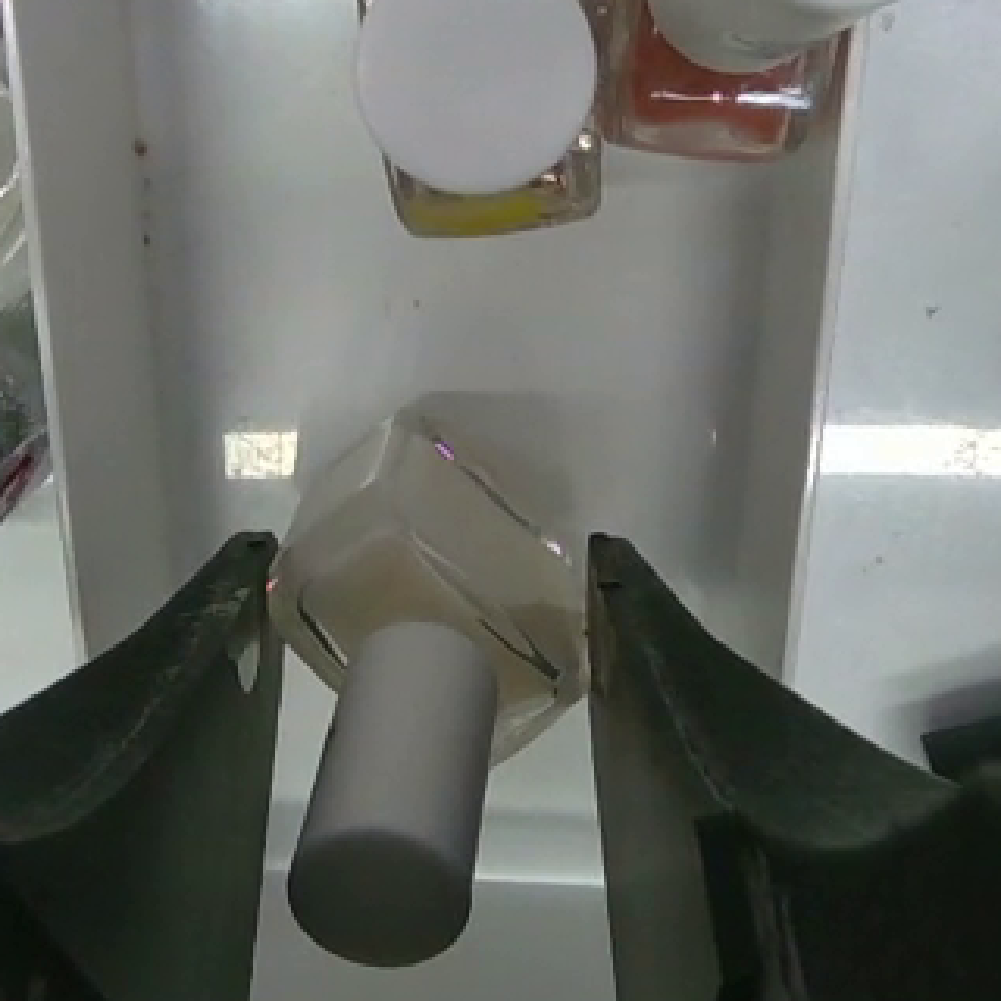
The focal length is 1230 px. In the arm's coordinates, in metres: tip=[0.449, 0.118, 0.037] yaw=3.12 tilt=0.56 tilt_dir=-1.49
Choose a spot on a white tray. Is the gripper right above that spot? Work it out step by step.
White tray: at (699, 361)
Where the gripper would land: (436, 560)
Gap right in the image ≈ 0.033 m
Gap up in the image ≈ 0.021 m
Image right, in the arm's axes = (cos(yaw), sin(yaw)) = (cos(3.12), sin(3.12)) = (-1.000, 0.022)
Image up, in the arm's axes = (-sin(yaw), cos(yaw)) = (-0.022, -1.000)
Move = gap right × image right + gap up × image up = 0.033 × (-1.000, 0.022) + 0.021 × (-0.022, -1.000) = (-0.033, -0.020) m
Target = tip + move = (0.449, 0.118) + (-0.033, -0.020) = (0.416, 0.098) m
Distance to move = √((-0.033)² + (-0.020)²) = 0.039 m
Lined up (within 0.02 m)? 0.039 ≥ 0.02, so no
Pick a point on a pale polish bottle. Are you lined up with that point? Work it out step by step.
Pale polish bottle: at (417, 674)
Where the gripper would land: (436, 560)
Gap right in the image ≈ 0.002 m
Gap up in the image ≈ 0.004 m
Image right, in the arm's axes = (cos(yaw), sin(yaw)) = (cos(3.12), sin(3.12)) = (-1.000, 0.022)
Image up, in the arm's axes = (-sin(yaw), cos(yaw)) = (-0.022, -1.000)
Move = gap right × image right + gap up × image up = 0.002 × (-1.000, 0.022) + 0.004 × (-0.022, -1.000) = (-0.002, -0.004) m
Target = tip + move = (0.449, 0.118) + (-0.002, -0.004) = (0.447, 0.114) m
Distance to move = √((-0.002)² + (-0.004)²) = 0.004 m
Lined up (within 0.02 m)? 0.004 < 0.02, so yes
